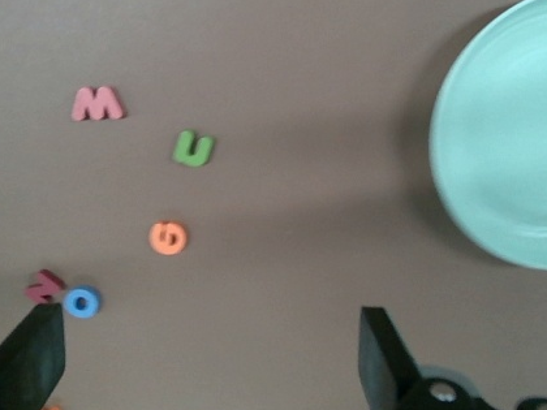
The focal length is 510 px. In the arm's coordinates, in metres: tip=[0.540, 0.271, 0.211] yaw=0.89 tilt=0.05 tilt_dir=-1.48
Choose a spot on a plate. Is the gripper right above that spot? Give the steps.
Plate: at (546, 142)
Where the gripper would land: (242, 172)
Error right in the image ≈ 0.221 m
Error up in the image ≈ 0.022 m
Image right, in the arm's axes = (cos(yaw), sin(yaw)) = (cos(0.89), sin(0.89)) = (0.629, 0.777)
Image up, in the arm's axes = (-sin(yaw), cos(yaw)) = (-0.777, 0.629)
Move = error right × image right + error up × image up = 0.221 × (0.629, 0.777) + 0.022 × (-0.777, 0.629) = (0.122, 0.186) m
New position = tip + move = (0.540, 0.271) + (0.122, 0.186) = (0.662, 0.457) m
Length of the move = √(0.122² + 0.186²) = 0.222 m
Lined up (within 0.02 m)? 0.222 ≥ 0.02, so no
